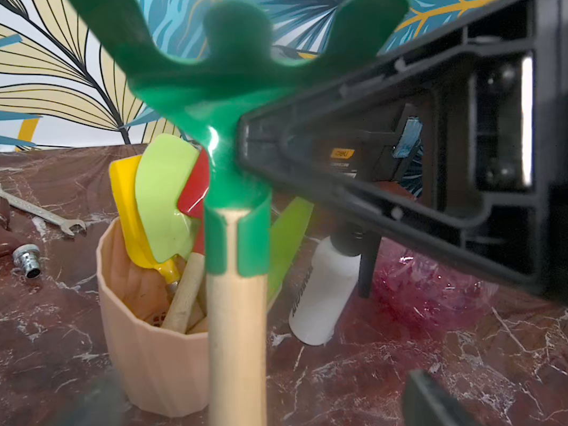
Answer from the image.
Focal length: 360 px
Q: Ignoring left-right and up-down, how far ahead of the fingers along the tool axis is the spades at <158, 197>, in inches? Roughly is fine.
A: Roughly 8 inches.
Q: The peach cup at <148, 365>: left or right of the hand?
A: Hmm, left.
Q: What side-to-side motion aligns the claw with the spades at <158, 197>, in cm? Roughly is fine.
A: About 8 centimeters to the left, I think.
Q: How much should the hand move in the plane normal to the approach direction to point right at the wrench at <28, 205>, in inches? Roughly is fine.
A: The sideways and vertical offset from the gripper's axis to the wrench at <28, 205> is 11 inches to the left and 5 inches down.
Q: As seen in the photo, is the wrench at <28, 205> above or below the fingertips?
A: In the photo, the wrench at <28, 205> is above the fingertips.
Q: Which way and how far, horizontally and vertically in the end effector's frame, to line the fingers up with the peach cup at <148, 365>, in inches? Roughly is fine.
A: Move 3 inches to the left and 5 inches down.
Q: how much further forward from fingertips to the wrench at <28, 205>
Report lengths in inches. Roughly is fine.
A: 12 inches more.
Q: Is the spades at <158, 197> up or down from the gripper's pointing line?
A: In gripper coordinates, pointing straight at the spades at <158, 197> requires the gripper to move down.
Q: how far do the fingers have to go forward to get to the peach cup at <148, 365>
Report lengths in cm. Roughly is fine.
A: Close to 10 centimeters.
